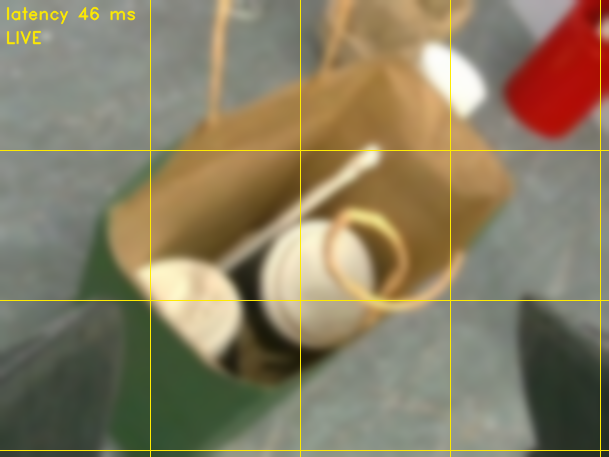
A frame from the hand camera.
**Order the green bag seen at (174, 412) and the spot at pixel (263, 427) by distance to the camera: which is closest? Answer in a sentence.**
The green bag seen at (174, 412) is nearer the lens.

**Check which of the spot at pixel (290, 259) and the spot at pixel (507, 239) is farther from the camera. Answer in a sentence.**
The spot at pixel (507, 239) is further.

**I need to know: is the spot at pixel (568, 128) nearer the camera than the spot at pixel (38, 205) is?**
No

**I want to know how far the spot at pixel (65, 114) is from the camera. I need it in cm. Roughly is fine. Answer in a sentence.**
It's roughly 63 cm from the lens.

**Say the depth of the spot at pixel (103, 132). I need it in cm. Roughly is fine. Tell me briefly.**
Estimated at 64 cm.

